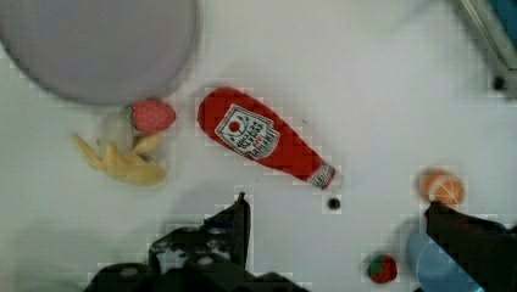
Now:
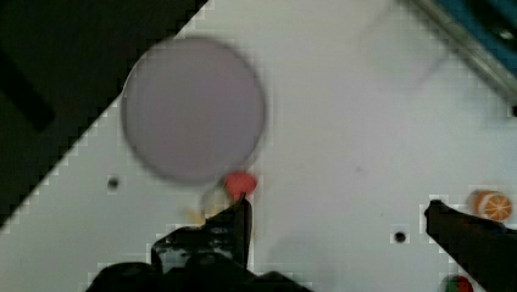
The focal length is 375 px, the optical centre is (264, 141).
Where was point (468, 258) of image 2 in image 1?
on the gripper
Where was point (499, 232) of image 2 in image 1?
on the gripper
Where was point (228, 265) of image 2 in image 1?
on the gripper
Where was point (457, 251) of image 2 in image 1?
on the gripper
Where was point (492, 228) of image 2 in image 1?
on the gripper
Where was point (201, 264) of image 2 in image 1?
on the gripper
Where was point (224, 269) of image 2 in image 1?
on the gripper
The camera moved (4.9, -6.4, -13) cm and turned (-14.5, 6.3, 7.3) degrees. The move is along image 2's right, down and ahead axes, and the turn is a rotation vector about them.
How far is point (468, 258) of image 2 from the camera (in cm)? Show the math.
Same point in image 1: it moves with the camera, so can't triangulate
Depth by eye ≈ 14.3 cm
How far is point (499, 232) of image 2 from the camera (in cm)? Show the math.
Same point in image 1: it moves with the camera, so can't triangulate
Depth by eye ≈ 13.0 cm
